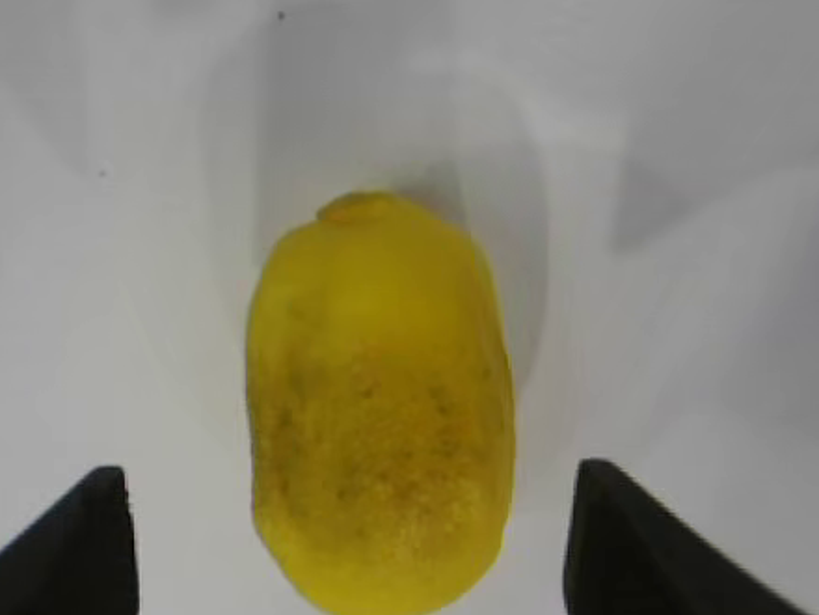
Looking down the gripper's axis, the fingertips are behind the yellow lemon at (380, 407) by 1.0 cm.
